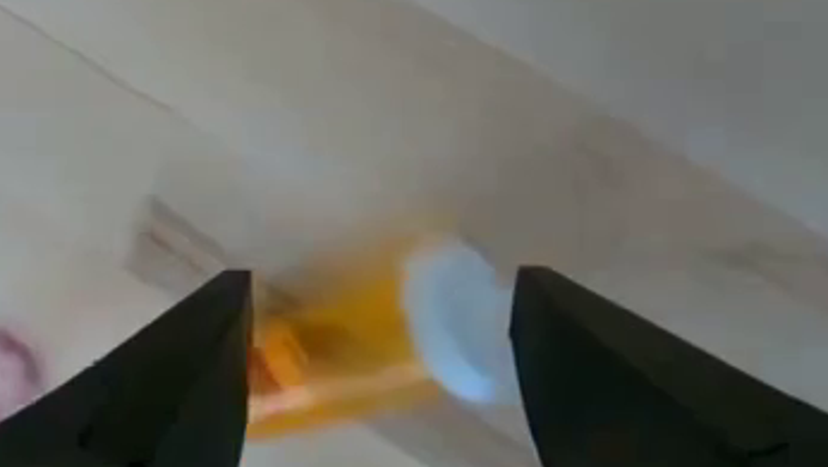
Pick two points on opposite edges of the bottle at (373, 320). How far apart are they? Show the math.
Real size ≈ 3.2 cm
Opposite edges: (363, 256), (387, 408)
Size in pixels = √((387 - 363)² + (408 - 256)²) = 154 px
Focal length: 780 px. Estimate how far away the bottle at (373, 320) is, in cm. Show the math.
Distance = focal length · real size / size in pixels = 780 · 3.2 / 154 = 16.2 cm
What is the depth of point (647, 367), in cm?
7.3
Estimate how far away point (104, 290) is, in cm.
18.2
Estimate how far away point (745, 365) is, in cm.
13.0
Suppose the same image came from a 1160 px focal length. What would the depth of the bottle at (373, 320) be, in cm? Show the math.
Distance = focal length · real size / size in pixels = 1160 · 3.2 / 154 = 24.1 cm
